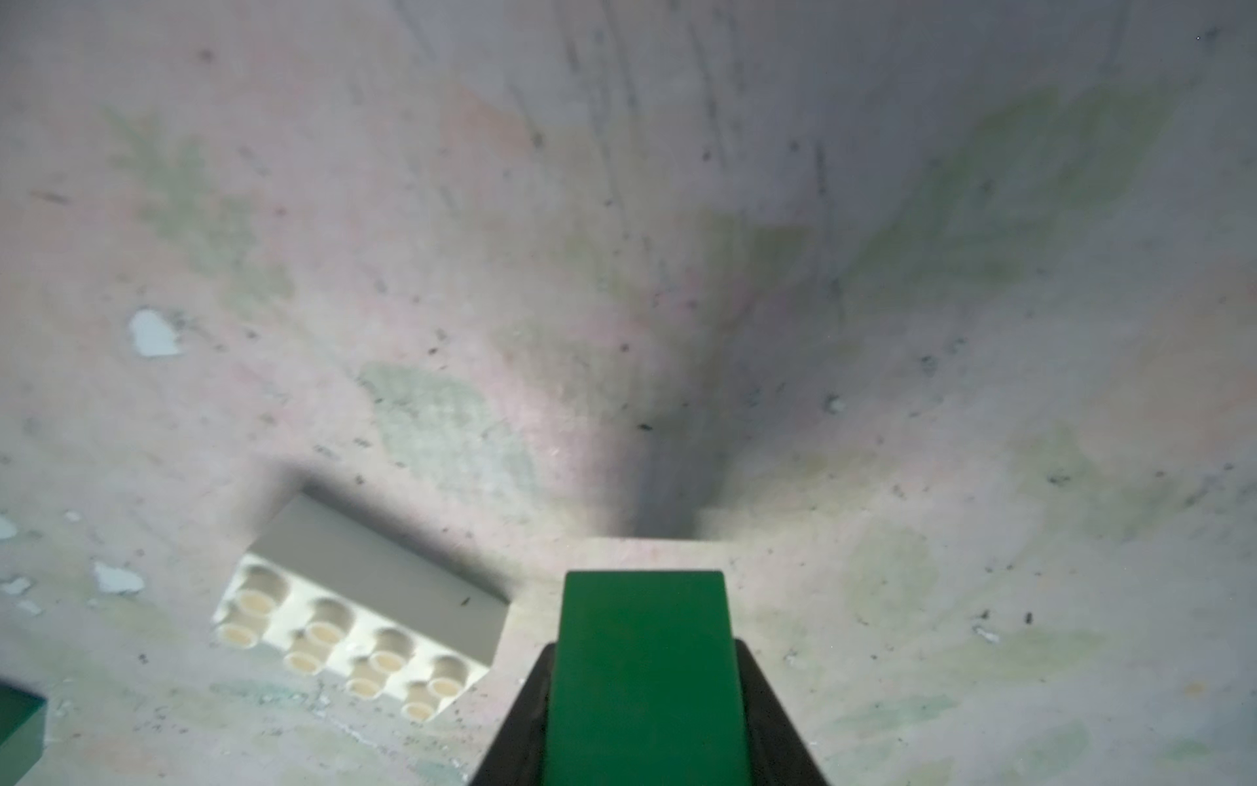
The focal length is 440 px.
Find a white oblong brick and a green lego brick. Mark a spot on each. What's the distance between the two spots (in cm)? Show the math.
White oblong brick: at (367, 613), depth ~ 10.8 cm
Green lego brick: at (642, 613), depth ~ 8.0 cm
Difference across the image ~ 6.8 cm
Depth difference = 10.8 - 8.0 = 2.8 cm
Straight-line distance = sqrt(difference across the image**2 + depth difference**2) = sqrt(6.8**2 + 2.8**2) = 7.4 cm
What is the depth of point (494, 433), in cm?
10.4
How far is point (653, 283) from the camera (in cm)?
8.5
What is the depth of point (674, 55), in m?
0.07
